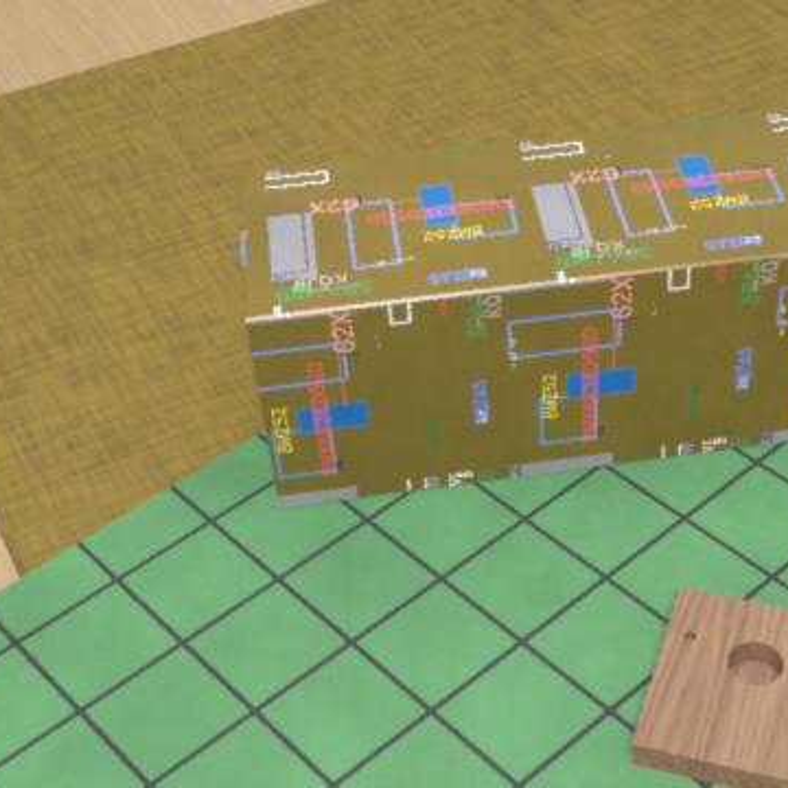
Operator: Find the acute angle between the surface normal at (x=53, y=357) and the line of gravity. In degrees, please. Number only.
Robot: 0
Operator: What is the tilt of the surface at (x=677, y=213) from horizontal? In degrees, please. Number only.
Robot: 0
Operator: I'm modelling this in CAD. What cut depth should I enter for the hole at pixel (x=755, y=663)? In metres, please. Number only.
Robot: 0.01
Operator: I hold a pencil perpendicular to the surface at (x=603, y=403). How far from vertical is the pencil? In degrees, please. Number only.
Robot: 90
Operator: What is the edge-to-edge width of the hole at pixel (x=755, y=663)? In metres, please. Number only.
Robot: 0.02
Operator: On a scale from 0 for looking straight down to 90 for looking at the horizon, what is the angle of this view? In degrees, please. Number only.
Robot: 49
